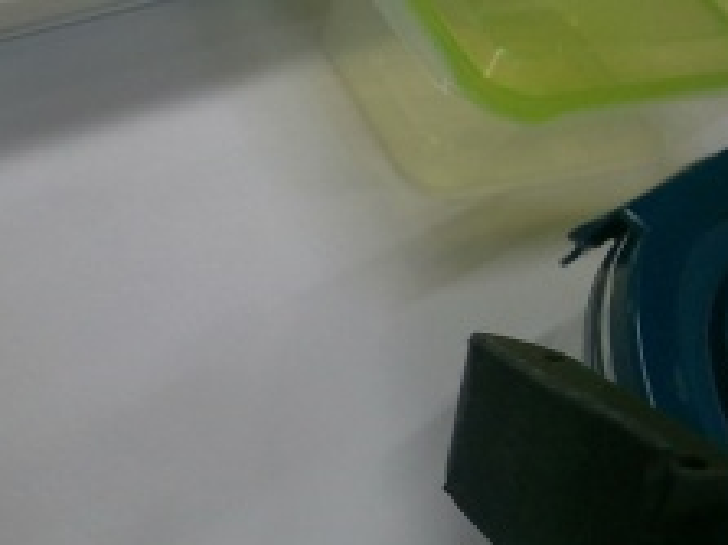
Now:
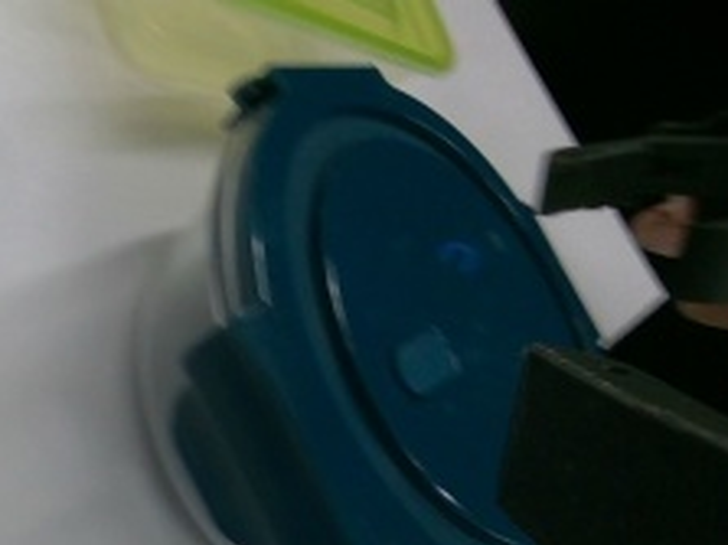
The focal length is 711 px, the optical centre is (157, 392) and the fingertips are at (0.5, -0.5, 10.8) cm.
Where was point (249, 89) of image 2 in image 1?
[591, 228]
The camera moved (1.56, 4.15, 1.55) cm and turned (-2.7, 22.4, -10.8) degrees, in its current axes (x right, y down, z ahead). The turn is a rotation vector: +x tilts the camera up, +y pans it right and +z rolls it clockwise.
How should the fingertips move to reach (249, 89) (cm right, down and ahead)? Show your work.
Match in image 1: (591, 228)
Lens distortion: small
Without the rotation = (591, 228) rotated by (2.7, -22.4, 10.8) degrees = (295, 267)
Shift in y = 267 - 89 = 178 px
Pixels from centre = 267 - 392 = -125 px
Depth = (focal length * move down - pixels from centre * move ahead) / shift = (711 * 4.15 - (-125) * 1.55) / 178 = (2950.65 - (-193.75)) / 178 = 3144.4 / 178 = 17.7 cm
Right of the camera = (x - centre x) * depth / focal length = (249 - 157) * 17.7 / 711 = 2.3 cm
Down from the camera = (y - centre y) * depth / focal length = (89 - 392) * 17.7 / 711 = -7.5 cm
From the fingertips = (right, down, depth) - fingertips = (2.3, -7.5, 17.7) - (0.5, -0.5, 10.8) = (1.8, -7.0, 6.9) cm
Between the fingers? no
